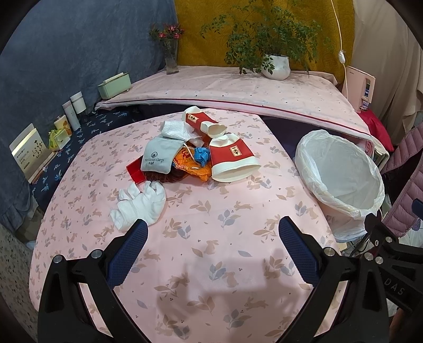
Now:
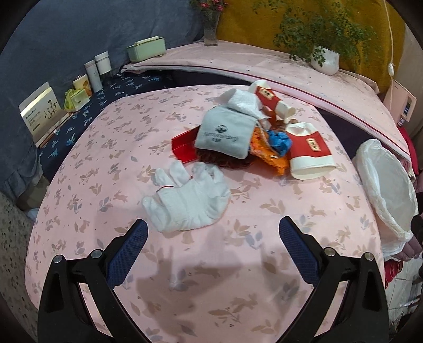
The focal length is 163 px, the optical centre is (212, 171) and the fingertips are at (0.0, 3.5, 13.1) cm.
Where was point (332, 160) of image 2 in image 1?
[254, 160]
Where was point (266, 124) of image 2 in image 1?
[198, 143]
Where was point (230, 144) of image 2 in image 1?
[159, 165]
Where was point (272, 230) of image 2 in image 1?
[199, 224]
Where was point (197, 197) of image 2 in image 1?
[144, 205]
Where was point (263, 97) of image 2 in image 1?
[191, 122]
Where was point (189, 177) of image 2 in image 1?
[139, 192]
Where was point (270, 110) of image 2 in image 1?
[199, 131]
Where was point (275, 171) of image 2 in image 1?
[200, 179]
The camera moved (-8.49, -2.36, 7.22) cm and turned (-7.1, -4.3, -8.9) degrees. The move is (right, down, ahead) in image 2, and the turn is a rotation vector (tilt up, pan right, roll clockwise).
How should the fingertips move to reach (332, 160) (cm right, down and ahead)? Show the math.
Same point in image 1: (254, 160)
Lens distortion: too large to triangulate
Depth by eye ~ 20.0 cm
Right of the camera ~ 18.5 cm
Down from the camera ~ -1.8 cm
Offset = (right, down, depth) - fingertips = (18.5, -1.8, 20.0) - (0.0, 3.5, 13.1) = (18.5, -5.3, 6.9) cm
Between the fingers? no
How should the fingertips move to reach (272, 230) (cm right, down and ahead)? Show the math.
Same point in image 1: (199, 224)
Lens distortion: too large to triangulate
Depth by eye ~ 17.9 cm
Right of the camera ~ 7.3 cm
Down from the camera ~ 7.3 cm
Offset = (right, down, depth) - fingertips = (7.3, 7.3, 17.9) - (0.0, 3.5, 13.1) = (7.3, 3.8, 4.8) cm
Between the fingers? no
